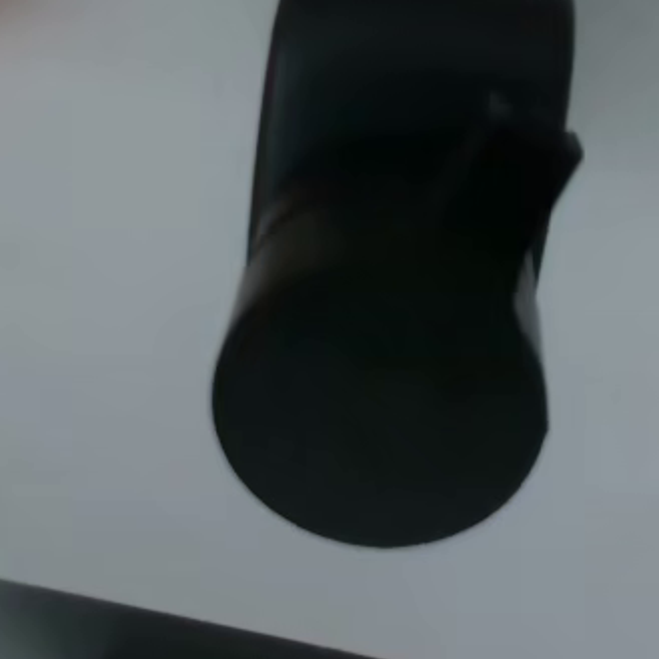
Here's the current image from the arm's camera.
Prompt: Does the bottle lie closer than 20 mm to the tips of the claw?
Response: no

